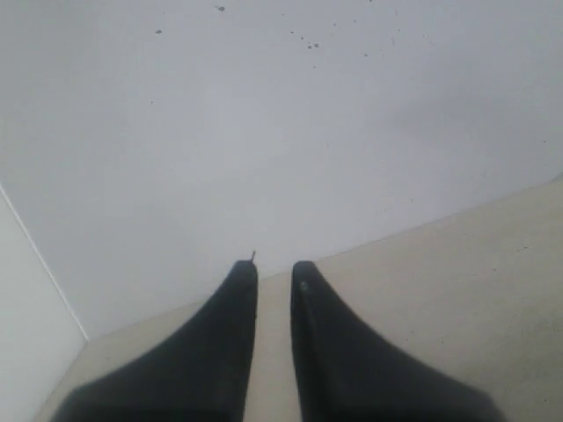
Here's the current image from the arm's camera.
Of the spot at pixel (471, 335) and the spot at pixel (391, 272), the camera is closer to the spot at pixel (471, 335).
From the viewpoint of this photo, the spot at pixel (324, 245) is 63.7 cm away.
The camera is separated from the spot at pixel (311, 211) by 61.9 cm.
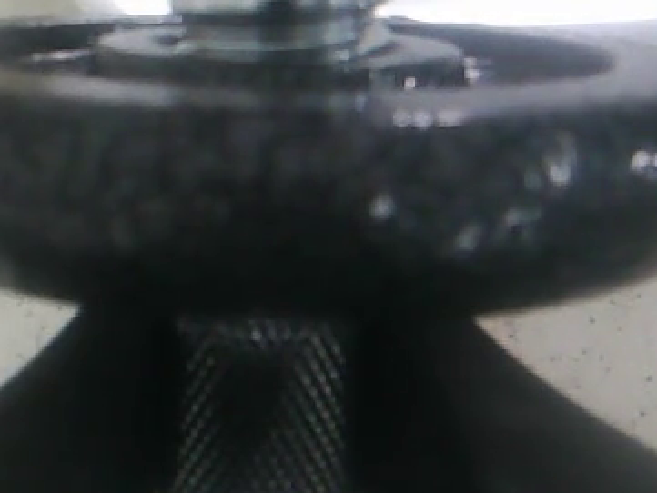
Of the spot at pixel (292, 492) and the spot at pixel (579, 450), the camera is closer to the spot at pixel (579, 450).
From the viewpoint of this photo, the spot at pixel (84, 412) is 8.1 cm away.
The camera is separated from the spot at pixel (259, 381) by 9.9 cm.
